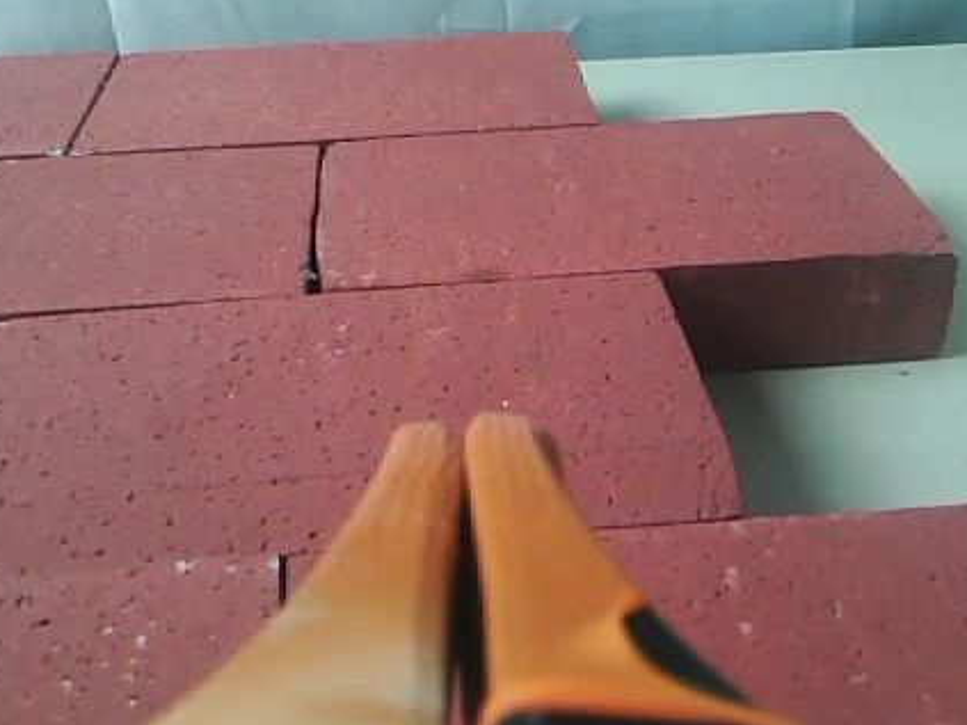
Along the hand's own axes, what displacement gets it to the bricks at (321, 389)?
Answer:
left 0.045 m, down 0.105 m and forward 0.208 m
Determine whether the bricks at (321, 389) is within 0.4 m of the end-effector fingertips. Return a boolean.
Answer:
true
